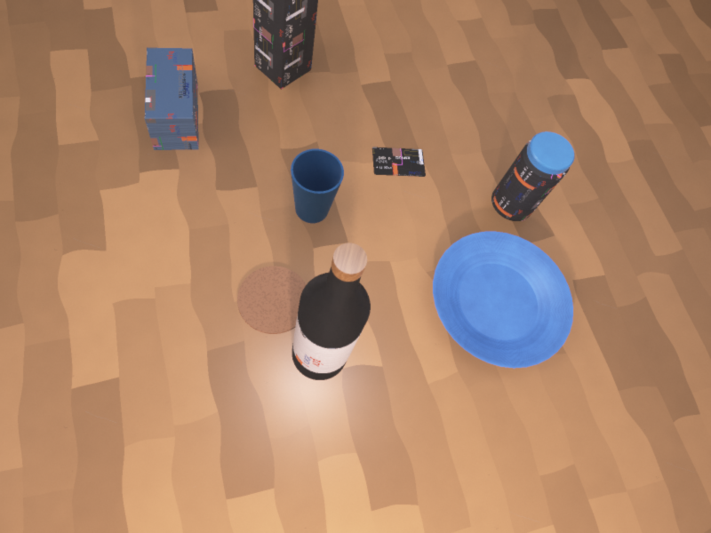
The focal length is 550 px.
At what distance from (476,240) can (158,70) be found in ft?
1.770

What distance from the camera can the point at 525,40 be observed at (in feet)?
3.514

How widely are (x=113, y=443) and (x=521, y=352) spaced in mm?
548

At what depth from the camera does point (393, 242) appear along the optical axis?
84.0 centimetres

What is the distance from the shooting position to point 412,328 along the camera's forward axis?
2.577ft

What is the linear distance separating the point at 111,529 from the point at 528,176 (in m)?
0.697

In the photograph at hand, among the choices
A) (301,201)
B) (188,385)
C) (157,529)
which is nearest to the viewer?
(157,529)

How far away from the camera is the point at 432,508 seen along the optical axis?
0.689 m

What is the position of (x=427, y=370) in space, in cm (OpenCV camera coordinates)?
(9.9, 14.5, 76.2)

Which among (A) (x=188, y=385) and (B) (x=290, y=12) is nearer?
(A) (x=188, y=385)

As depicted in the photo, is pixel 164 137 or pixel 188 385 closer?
pixel 188 385

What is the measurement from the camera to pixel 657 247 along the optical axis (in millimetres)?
909

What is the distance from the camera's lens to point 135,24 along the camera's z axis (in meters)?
0.943

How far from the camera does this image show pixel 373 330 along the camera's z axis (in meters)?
0.776

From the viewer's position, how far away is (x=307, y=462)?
69.0 centimetres

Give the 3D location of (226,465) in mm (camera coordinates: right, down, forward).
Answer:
(-159, 244, 674)

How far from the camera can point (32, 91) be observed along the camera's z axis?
856 mm

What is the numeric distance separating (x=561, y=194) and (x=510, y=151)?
0.112m

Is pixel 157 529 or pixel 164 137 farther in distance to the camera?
pixel 164 137

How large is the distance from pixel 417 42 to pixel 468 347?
0.594m

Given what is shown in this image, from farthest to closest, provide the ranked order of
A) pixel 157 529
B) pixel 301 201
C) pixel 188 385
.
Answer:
pixel 301 201
pixel 188 385
pixel 157 529

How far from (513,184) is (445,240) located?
0.130m

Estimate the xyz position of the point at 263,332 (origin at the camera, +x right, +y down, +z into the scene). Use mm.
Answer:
(-125, 90, 750)
